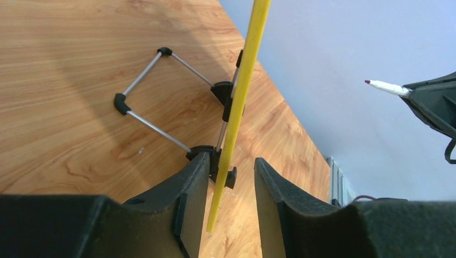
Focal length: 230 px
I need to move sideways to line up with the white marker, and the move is 6.9 inches to the right.
